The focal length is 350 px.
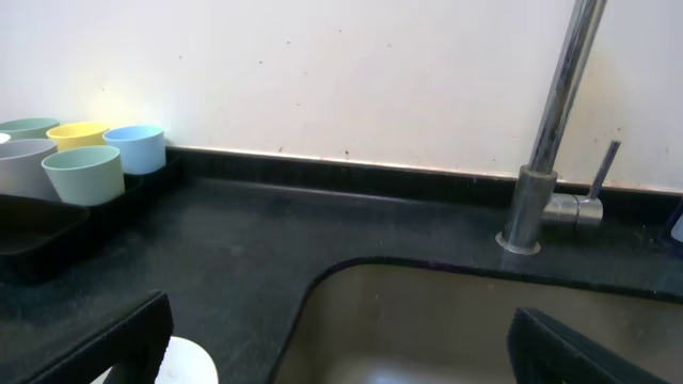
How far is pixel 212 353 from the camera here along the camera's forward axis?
28.1cm

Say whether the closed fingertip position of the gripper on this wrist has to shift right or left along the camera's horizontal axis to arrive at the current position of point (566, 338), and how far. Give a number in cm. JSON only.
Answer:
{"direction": "right", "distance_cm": 4.9}

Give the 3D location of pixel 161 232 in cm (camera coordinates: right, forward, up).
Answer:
(-22.5, 43.9, -4.6)

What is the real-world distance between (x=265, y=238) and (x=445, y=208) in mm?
257

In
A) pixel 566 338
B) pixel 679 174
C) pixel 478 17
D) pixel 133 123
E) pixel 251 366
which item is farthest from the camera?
pixel 133 123

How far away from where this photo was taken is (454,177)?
494mm

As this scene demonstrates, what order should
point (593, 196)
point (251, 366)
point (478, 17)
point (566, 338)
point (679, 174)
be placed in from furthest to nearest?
point (679, 174) → point (478, 17) → point (593, 196) → point (251, 366) → point (566, 338)

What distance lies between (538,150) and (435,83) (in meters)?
0.157

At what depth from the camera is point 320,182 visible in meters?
0.535

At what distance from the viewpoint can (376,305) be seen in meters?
0.360

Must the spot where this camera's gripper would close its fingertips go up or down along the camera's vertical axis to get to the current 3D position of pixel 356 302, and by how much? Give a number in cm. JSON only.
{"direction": "down", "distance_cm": 8.0}

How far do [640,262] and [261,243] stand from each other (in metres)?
0.438

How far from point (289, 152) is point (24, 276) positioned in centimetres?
33.8

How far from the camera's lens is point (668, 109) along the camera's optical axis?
425 mm

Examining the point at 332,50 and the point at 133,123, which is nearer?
the point at 332,50

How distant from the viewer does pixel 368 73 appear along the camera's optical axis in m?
0.466

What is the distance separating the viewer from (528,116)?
1.490 feet

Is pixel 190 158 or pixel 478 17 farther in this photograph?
pixel 190 158

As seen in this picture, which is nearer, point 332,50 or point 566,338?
point 566,338

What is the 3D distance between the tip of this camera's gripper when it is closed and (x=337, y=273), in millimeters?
285

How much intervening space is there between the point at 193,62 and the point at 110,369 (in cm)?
50.9

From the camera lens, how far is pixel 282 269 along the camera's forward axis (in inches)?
14.94

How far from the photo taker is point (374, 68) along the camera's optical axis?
1.515 ft

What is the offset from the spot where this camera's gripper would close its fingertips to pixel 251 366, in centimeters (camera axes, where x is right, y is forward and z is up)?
(-6.9, 17.2, -10.3)

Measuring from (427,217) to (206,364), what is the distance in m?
0.364

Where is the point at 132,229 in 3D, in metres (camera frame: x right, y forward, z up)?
(-0.262, 0.440, -0.044)

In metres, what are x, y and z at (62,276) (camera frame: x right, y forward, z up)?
(-0.286, 0.357, -0.084)
